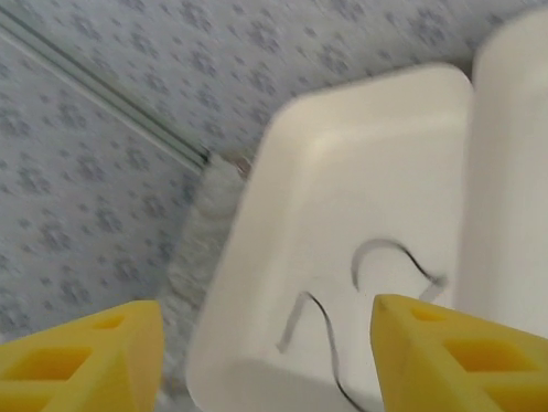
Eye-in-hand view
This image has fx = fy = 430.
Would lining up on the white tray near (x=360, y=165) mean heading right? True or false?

True

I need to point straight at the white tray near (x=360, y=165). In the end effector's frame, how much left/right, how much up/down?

12.0 cm right, 16.3 cm down

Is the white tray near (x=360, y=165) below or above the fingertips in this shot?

Above

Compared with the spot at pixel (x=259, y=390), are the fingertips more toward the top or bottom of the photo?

Top

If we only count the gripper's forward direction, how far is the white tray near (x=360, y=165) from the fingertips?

40.1 cm

